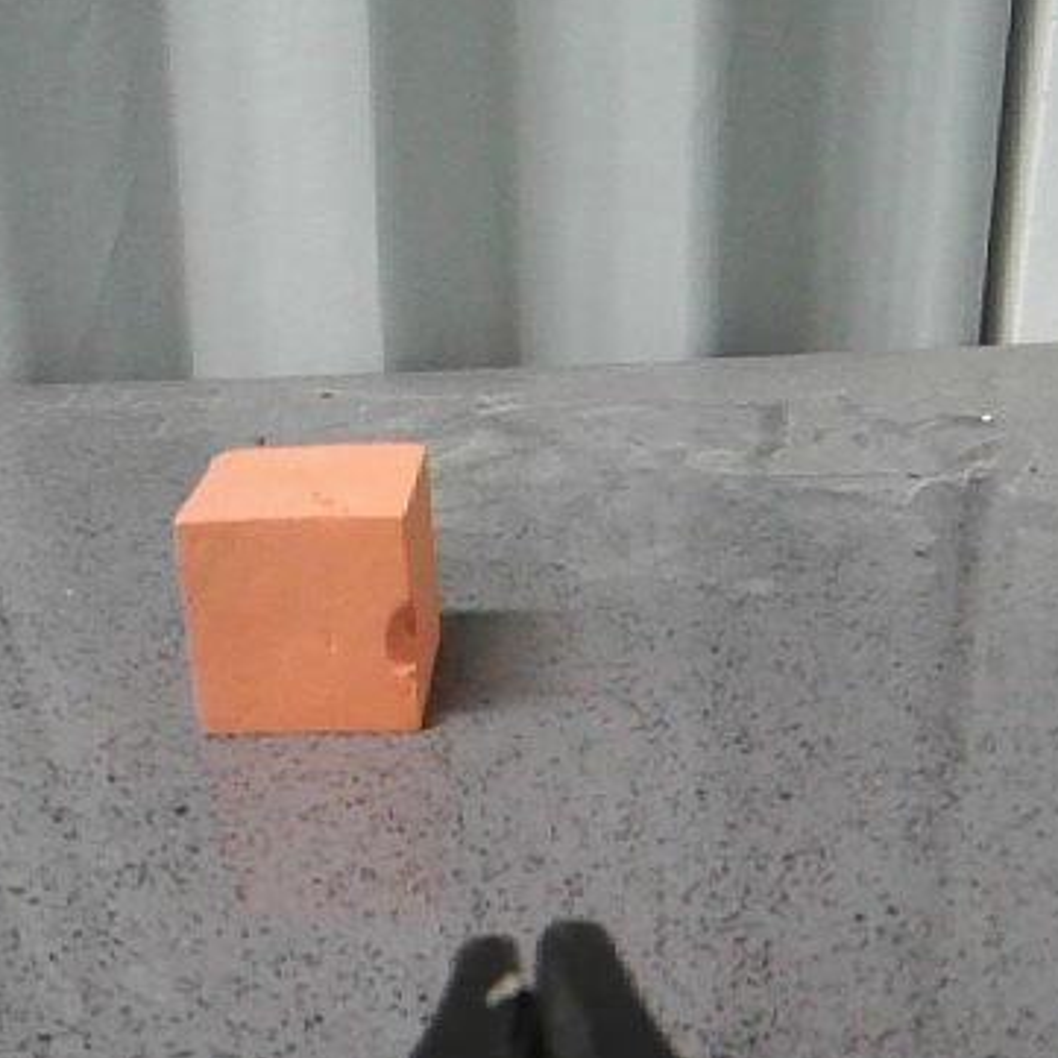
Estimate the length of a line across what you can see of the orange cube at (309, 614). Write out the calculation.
True size: about 8.1 cm
Edges: (303, 445), (313, 726)
Apparent size = sqrt((313 - 303)^2 + (726 - 445)^2) = 281 px
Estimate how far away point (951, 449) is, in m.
0.580
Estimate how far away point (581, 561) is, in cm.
49.2
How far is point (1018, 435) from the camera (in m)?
0.590
